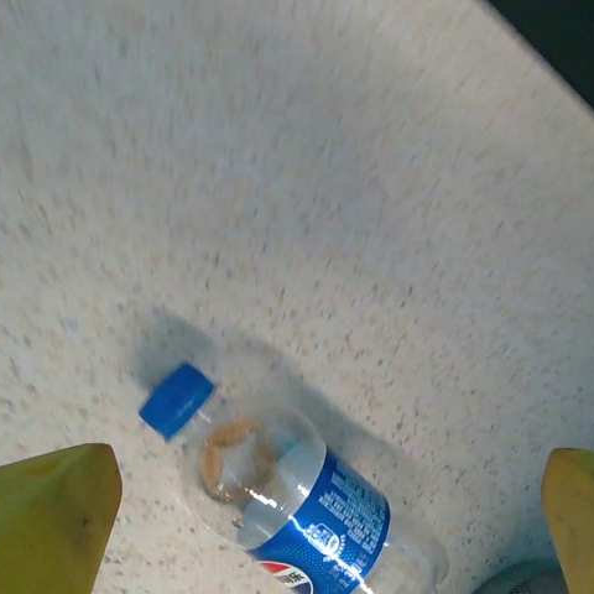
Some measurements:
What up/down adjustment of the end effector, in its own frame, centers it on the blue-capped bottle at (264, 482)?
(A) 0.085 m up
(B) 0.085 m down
(B) 0.085 m down
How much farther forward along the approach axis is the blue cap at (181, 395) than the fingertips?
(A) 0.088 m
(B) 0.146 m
(A) 0.088 m
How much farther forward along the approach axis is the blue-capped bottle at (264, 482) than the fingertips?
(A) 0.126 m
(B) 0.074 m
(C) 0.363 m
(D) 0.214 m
(B) 0.074 m
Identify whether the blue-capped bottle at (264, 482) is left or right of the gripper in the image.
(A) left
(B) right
(A) left
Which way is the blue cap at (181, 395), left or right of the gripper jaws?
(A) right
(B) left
(B) left
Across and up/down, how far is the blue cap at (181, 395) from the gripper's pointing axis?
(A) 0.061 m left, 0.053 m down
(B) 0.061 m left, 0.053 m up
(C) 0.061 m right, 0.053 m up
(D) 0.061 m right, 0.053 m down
(A) 0.061 m left, 0.053 m down
